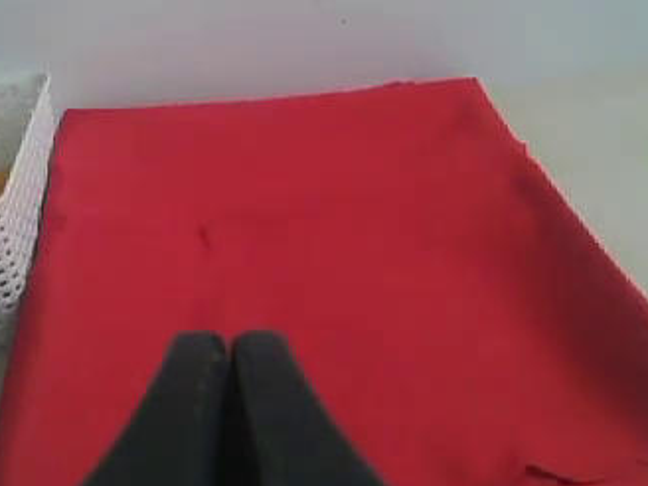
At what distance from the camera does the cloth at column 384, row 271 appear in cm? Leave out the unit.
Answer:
52.8
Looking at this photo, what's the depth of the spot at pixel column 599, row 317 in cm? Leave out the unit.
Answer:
46.2
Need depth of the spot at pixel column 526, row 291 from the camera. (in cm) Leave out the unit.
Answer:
49.5
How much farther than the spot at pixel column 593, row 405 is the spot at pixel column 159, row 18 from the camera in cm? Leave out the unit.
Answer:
22.8
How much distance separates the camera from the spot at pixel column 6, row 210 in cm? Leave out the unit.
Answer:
50.1
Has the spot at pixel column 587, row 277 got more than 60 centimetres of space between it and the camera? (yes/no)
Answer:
no
